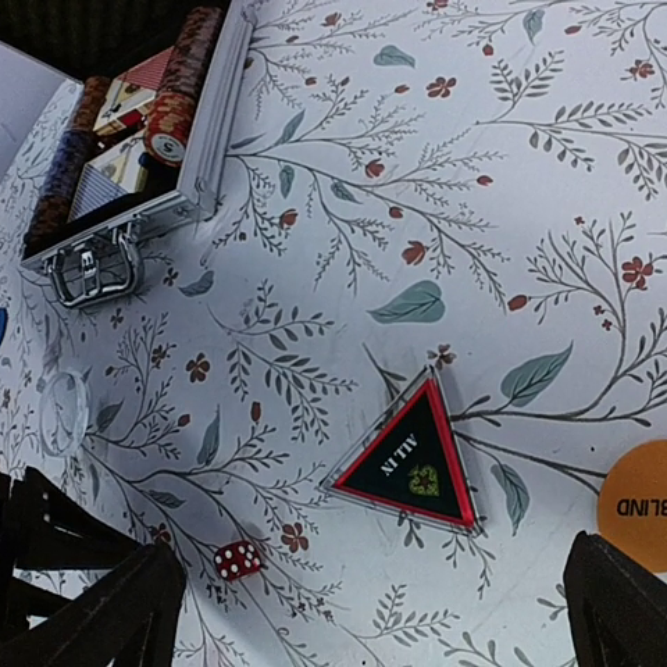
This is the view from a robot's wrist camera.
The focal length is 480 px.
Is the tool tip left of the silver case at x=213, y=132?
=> No.
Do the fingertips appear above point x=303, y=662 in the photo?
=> Yes.
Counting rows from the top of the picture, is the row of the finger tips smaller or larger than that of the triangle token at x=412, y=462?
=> Larger.
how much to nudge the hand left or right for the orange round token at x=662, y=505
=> Right: 10.4 centimeters.
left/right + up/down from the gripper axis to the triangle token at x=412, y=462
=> Right: 1.7 centimeters and down: 3.6 centimeters.
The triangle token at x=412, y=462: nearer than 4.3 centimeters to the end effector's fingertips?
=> No.
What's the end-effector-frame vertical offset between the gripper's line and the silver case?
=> Up: 8.5 centimeters.
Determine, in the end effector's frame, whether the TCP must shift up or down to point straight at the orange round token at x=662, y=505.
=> Down.
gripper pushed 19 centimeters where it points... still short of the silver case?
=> Yes.
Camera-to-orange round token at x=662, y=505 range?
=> Around 13.7 centimeters.
